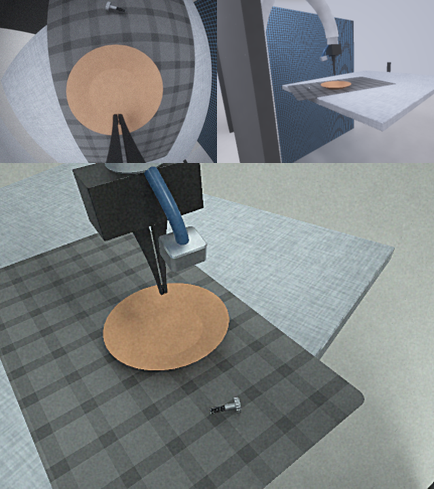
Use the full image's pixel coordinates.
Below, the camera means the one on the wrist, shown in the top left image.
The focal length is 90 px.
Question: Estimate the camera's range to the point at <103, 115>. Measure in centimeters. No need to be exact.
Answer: 19 centimeters

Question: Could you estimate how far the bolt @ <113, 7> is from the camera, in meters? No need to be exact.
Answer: 0.12 meters

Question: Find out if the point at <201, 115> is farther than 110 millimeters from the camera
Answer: yes

